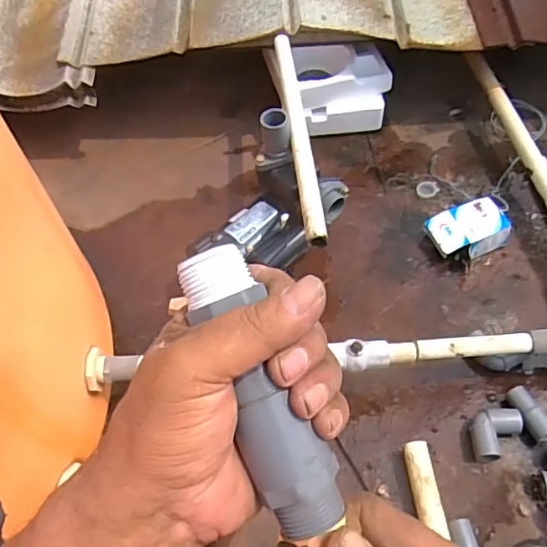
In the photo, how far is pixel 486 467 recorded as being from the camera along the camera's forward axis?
2.372 feet

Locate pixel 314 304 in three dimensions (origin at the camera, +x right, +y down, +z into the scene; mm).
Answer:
(17, 13, 231)

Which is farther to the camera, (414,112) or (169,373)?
(414,112)

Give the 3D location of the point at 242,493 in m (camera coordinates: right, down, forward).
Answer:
(-0.014, 0.100, 0.247)

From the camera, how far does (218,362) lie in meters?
0.220

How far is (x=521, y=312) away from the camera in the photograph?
34.62 inches

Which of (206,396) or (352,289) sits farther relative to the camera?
(352,289)

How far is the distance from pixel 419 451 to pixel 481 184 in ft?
1.717

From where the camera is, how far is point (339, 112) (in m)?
1.058

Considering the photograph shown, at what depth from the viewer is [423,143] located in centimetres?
105.9

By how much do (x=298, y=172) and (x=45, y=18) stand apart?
0.715 meters

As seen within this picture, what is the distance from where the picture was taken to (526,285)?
88.9cm

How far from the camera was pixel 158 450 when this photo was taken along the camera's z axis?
0.217 metres

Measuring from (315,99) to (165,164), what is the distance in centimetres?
32.3

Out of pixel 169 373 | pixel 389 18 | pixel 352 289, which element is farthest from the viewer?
pixel 389 18

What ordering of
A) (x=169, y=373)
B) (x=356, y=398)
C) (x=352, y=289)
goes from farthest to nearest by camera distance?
(x=352, y=289), (x=356, y=398), (x=169, y=373)

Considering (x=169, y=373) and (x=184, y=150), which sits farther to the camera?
(x=184, y=150)

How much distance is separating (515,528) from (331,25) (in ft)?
2.733

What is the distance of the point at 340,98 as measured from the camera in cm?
105.2

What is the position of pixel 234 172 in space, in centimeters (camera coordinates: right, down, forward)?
(-7.7, -20.0, 107.1)

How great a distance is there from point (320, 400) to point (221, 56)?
3.303 ft

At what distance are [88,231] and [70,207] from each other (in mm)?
70

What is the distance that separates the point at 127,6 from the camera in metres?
1.076
